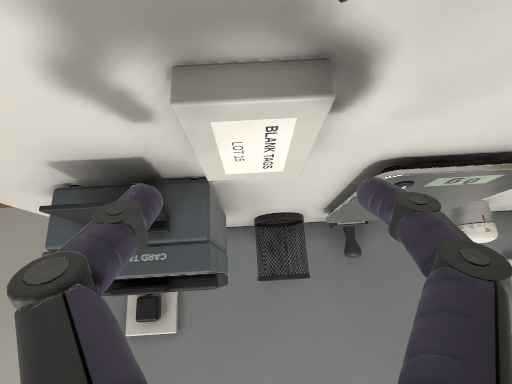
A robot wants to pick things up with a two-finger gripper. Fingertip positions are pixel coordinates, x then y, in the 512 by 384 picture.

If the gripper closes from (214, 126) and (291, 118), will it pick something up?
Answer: No

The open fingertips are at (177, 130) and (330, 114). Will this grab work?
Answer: Yes

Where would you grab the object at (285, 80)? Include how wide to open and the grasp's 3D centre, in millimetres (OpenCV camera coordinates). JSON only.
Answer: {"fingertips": [[176, 130], [328, 122]], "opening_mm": 90, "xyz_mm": [-2, -39, 168]}

